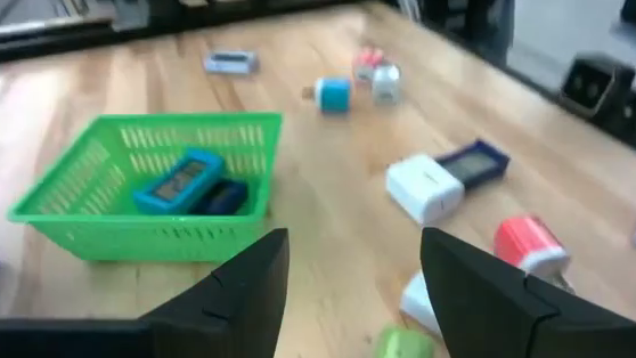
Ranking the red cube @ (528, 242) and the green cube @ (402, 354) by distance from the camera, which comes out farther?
The red cube
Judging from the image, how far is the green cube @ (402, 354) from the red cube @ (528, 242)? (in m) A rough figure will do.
Approx. 0.11 m
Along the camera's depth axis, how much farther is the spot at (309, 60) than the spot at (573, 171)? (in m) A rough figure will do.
Approx. 0.18 m
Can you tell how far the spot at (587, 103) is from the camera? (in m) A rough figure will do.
Approx. 0.34 m
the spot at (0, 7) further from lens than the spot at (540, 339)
Yes
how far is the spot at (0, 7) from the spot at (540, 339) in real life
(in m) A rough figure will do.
Approx. 4.30 m
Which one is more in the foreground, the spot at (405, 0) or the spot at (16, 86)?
The spot at (16, 86)
